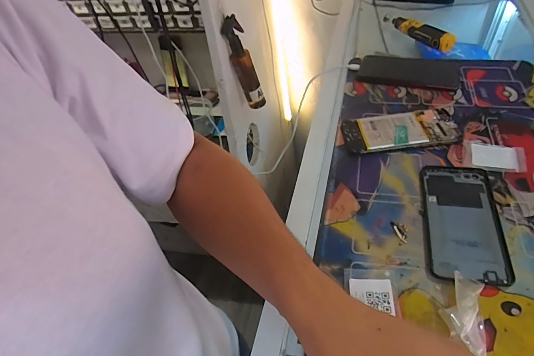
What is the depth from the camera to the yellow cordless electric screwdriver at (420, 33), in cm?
59.4
